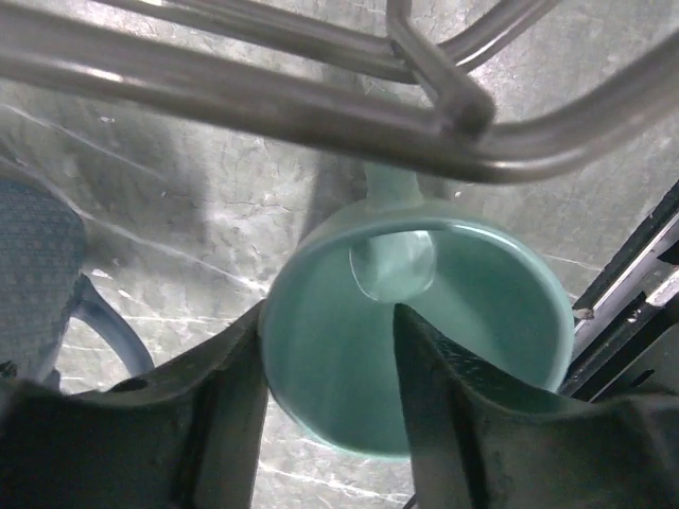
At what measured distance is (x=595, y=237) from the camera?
0.564 ft

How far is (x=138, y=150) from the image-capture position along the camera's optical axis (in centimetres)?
13.8

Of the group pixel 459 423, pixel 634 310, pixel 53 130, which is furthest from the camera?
pixel 634 310

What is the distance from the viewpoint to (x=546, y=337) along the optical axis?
12.0 centimetres

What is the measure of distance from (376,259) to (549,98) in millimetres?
80

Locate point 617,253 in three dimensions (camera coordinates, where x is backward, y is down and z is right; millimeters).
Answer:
(-184, -2, 125)

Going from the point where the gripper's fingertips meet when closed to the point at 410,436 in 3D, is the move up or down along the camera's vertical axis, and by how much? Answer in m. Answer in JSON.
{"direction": "down", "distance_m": 0.030}

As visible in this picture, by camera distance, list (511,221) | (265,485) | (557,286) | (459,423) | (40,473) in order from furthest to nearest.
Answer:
1. (265,485)
2. (511,221)
3. (557,286)
4. (459,423)
5. (40,473)

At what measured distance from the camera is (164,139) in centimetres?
13.7

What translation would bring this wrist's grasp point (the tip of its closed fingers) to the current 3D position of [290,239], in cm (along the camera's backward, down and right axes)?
(-1.5, -2.6, -2.0)

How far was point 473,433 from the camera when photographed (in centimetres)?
6.4

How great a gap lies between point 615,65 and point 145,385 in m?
0.16

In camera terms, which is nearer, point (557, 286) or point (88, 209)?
point (557, 286)

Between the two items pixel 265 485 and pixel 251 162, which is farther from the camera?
pixel 265 485

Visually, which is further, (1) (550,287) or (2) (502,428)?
(1) (550,287)

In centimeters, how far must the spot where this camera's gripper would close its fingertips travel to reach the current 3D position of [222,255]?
5.5

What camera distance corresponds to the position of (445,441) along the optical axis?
7.8cm

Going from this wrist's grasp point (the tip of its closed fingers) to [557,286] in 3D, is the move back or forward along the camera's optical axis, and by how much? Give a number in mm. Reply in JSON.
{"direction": "back", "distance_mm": 41}

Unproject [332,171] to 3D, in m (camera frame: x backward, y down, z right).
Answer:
(-0.147, -0.030, -0.002)

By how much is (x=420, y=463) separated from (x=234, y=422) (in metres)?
0.04

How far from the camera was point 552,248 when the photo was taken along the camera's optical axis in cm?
17.4

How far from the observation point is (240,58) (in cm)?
12.3

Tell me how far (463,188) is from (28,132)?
148 millimetres

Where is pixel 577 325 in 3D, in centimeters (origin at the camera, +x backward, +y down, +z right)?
(-21.4, 3.5, 12.4)

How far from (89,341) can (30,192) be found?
81 mm

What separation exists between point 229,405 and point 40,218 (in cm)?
10.1

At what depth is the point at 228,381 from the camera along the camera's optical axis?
0.276 feet
